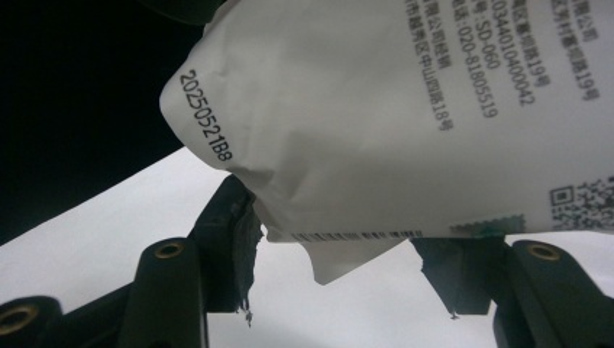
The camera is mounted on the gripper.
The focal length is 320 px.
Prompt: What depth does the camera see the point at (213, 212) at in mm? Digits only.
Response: 77

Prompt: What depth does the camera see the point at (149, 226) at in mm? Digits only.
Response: 265

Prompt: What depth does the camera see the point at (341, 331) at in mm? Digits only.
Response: 167

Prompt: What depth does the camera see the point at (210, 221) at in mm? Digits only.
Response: 73

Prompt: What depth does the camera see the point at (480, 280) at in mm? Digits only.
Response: 73

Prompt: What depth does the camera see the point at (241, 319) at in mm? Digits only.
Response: 180

